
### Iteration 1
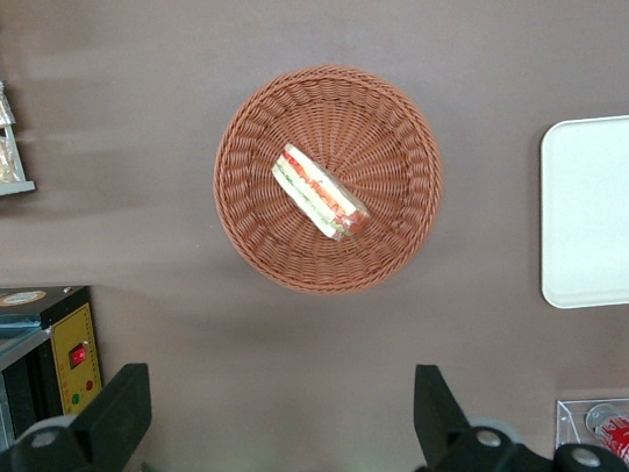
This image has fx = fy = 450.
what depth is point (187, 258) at The camera is 66.3 cm from point (187, 258).

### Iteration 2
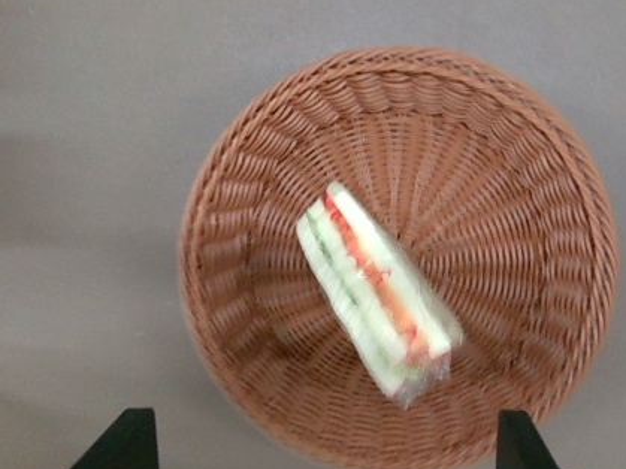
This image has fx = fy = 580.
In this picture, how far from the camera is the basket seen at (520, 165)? Depth: 39.9 cm.
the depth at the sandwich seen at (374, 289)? 35.0 cm.
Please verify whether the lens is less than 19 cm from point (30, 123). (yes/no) no
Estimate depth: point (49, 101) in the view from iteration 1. It's roughly 62.7 cm from the lens.

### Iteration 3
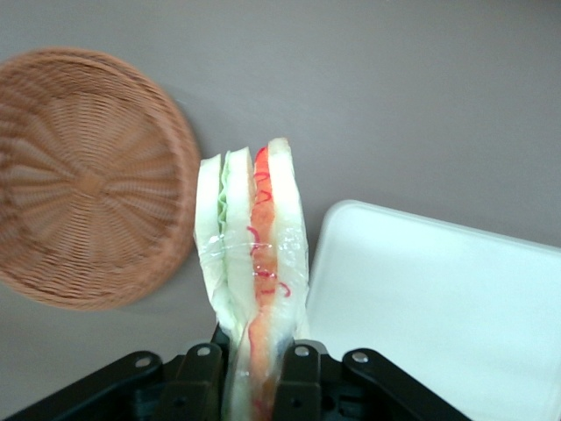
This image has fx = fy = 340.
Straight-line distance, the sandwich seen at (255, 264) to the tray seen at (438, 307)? They're about 38.5 cm apart.
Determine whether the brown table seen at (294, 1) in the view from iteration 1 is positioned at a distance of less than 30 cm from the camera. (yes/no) no
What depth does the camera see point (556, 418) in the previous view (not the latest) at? Point (556, 418) in the previous view (not the latest) sits about 43.8 cm away.
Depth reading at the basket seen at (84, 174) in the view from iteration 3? Roughly 41.6 cm.
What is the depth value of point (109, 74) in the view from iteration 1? Depth: 61.7 cm.
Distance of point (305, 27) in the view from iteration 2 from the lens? It's about 42.3 cm away.
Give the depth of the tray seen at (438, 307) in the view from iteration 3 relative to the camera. About 44.7 cm.
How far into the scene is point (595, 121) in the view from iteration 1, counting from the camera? I'd say 59.9 cm.
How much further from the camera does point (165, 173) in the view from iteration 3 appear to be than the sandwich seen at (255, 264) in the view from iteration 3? Close to 26.8 cm.
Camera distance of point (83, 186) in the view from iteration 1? That's 64.8 cm.
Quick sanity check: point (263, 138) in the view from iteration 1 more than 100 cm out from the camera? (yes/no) no
